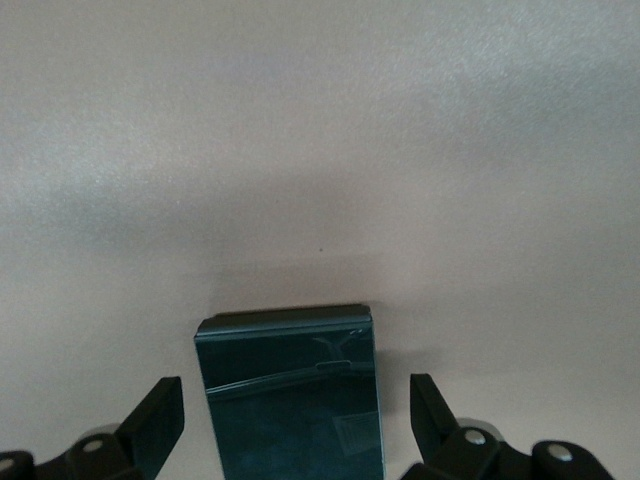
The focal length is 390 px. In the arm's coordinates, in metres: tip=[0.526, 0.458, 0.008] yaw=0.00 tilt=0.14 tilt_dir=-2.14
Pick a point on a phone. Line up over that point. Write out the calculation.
Phone: pixel (290, 395)
Going straight down, the gripper lands at: (296, 382)
Gap right in the image: about -0.001 m
Gap up in the image: about -0.001 m
Image right, in the arm's axes = (cos(yaw), sin(yaw)) = (cos(0.00), sin(0.00)) = (1.000, 0.000)
Image up, in the arm's axes = (-sin(yaw), cos(yaw)) = (0.000, 1.000)
Move = gap right * image right + gap up * image up = -0.001 * (1.000, 0.000) + (-0.001) * (0.000, 1.000) = (-0.001, -0.001) m
Goal = tip + move = (0.526, 0.458) + (-0.001, -0.001) = (0.525, 0.457) m
Length of the move = sqrt((-0.001)^2 + (-0.001)^2) = 0.001 m
Already lined up (within 0.02 m)? 0.001 < 0.02, so yes
